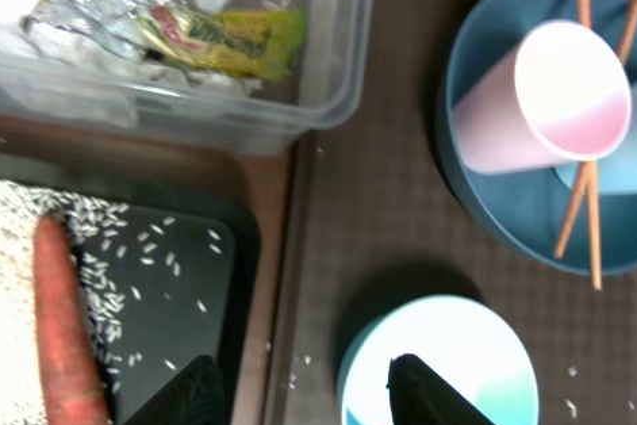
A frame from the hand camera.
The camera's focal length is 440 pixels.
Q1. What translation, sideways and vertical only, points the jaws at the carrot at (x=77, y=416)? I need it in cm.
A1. 11.0 cm left and 10.7 cm down, then it's aligned.

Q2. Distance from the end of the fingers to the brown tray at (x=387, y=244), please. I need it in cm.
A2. My estimate: 20.7 cm.

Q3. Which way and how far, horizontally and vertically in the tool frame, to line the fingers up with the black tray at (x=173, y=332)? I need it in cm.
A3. The in-plane displacement from the gripper axis to the black tray at (x=173, y=332) amounts to 7.4 cm left and 9.7 cm down.

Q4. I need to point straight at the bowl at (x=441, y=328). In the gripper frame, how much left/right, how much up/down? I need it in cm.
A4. The sideways and vertical offset from the gripper's axis to the bowl at (x=441, y=328) is 8.7 cm right and 10.8 cm down.

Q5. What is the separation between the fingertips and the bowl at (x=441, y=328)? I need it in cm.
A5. 20.2 cm away.

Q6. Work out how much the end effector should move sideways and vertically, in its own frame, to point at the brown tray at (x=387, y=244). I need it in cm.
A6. To center the brown tray at (x=387, y=244) on the tool axis, the gripper moves 5.7 cm right and 6.9 cm down.

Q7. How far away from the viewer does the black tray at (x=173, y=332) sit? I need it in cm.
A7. About 25.5 cm from the camera.

